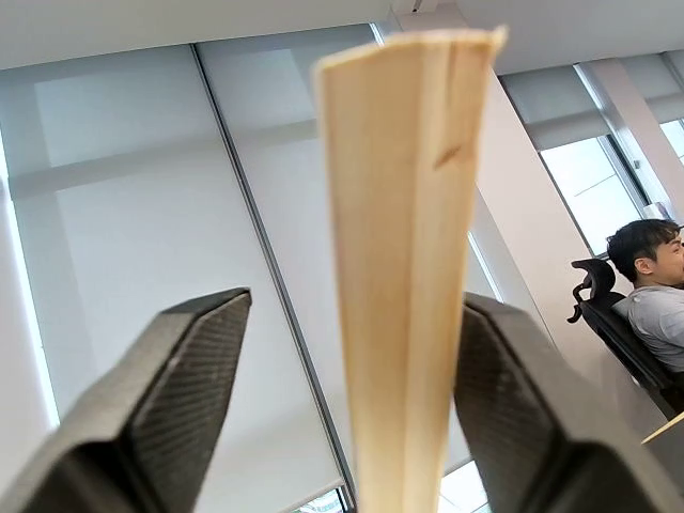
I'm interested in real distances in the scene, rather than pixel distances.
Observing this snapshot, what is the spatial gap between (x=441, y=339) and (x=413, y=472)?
0.042 m

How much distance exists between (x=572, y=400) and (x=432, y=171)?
0.044 m

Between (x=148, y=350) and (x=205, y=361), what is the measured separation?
0.040 ft

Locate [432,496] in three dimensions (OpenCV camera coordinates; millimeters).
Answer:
(26, 62, 92)

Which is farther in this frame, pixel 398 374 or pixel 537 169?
pixel 537 169

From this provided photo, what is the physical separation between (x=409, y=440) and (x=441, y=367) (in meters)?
0.023

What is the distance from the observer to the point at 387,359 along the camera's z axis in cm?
7.3

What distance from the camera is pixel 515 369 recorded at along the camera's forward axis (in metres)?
0.060

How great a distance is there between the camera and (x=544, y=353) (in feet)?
0.203

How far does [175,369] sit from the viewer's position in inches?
2.52

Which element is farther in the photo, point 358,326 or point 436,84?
point 358,326

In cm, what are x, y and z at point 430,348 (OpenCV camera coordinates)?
(2.0, 1.6, 7.2)

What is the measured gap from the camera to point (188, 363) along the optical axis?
68mm

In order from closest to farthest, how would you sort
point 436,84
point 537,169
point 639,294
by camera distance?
point 436,84, point 639,294, point 537,169

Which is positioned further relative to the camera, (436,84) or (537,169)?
(537,169)

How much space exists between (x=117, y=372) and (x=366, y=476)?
7.1cm

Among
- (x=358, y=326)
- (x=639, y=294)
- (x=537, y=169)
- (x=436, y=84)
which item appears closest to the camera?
(x=436, y=84)

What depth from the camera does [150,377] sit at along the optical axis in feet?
0.199

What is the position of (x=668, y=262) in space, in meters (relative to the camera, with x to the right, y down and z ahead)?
(1.036, -0.042, 1.017)

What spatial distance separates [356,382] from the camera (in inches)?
3.08

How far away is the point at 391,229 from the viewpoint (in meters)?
0.061

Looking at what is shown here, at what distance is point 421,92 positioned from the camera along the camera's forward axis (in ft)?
0.166
